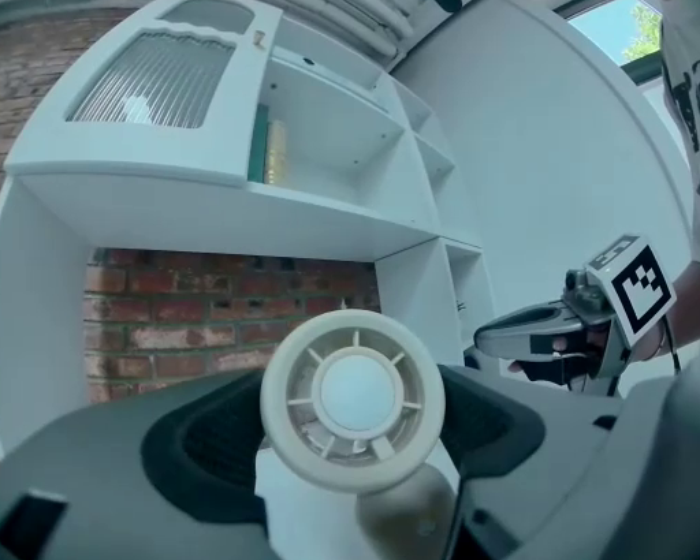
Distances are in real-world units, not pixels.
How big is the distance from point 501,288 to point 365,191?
1.932 ft

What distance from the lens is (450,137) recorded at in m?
0.777

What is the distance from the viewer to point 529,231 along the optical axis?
57.6cm

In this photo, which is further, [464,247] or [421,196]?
[464,247]

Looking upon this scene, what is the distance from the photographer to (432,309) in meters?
0.478

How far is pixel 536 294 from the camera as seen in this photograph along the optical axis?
56.2 cm

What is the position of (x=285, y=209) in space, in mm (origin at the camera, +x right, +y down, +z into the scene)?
(-92, -100, 278)

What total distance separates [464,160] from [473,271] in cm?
49.2

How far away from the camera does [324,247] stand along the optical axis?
0.466 meters

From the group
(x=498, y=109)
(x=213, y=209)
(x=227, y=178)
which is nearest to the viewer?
(x=227, y=178)

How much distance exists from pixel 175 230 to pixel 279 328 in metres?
0.342

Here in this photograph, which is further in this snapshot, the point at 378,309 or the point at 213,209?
the point at 378,309

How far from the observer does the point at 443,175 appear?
2.384 feet

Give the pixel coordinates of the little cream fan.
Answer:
(354, 398)

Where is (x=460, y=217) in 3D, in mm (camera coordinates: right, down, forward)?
(404, -226, 689)

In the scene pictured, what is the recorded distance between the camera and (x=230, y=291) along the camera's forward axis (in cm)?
47.1

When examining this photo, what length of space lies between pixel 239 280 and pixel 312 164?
0.412m

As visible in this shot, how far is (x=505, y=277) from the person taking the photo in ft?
2.097
